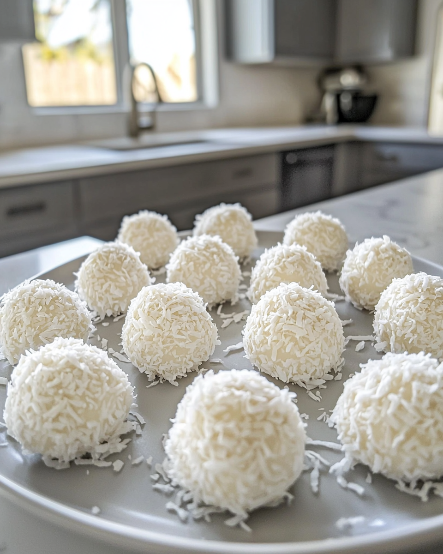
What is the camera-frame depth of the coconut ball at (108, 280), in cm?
24.8
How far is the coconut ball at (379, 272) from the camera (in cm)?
24.6
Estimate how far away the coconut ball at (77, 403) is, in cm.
15.9
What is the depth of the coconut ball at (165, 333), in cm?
20.2
